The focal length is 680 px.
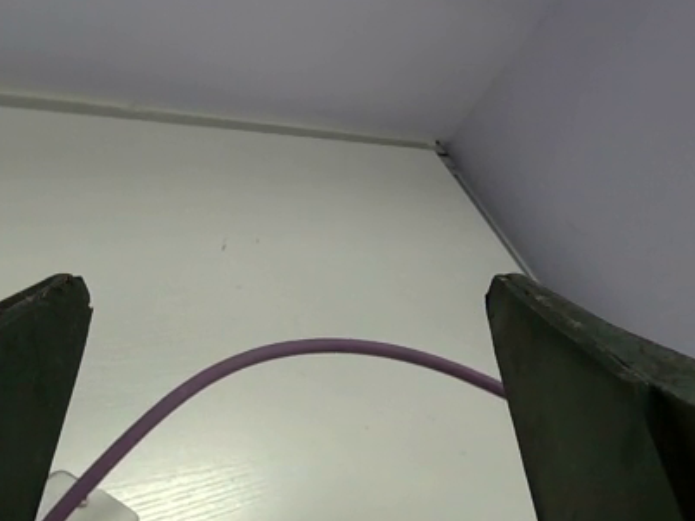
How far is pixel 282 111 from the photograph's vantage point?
88.4 cm

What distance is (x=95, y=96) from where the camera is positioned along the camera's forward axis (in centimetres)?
72.7

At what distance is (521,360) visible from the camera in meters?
0.134

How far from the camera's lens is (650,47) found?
0.854 metres

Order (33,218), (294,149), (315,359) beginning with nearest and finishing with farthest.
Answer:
(33,218), (315,359), (294,149)

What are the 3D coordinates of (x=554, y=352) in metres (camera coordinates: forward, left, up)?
(0.115, -0.034, -0.015)

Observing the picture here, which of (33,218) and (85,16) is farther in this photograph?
(85,16)

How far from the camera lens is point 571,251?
957 millimetres

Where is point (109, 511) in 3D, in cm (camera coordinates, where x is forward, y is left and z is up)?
(28.6, 10.0, -10.5)

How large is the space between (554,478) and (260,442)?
0.465m

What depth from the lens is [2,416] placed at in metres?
0.109

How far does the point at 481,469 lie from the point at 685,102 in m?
0.509

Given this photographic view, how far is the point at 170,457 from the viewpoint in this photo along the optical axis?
0.508 m

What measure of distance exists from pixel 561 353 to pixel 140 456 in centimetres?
44.7

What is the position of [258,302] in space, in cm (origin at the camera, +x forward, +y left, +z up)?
(65.5, 8.6, -4.0)

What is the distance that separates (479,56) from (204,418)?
0.676 meters

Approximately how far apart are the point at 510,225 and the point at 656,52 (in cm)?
31.0

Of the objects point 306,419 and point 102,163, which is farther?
point 102,163

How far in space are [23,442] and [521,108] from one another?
97.8 cm

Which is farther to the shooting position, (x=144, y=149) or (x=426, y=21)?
(x=426, y=21)

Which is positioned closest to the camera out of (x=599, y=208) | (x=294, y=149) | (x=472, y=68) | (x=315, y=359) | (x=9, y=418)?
(x=9, y=418)

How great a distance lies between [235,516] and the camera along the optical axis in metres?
0.507

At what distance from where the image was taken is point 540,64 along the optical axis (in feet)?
3.206
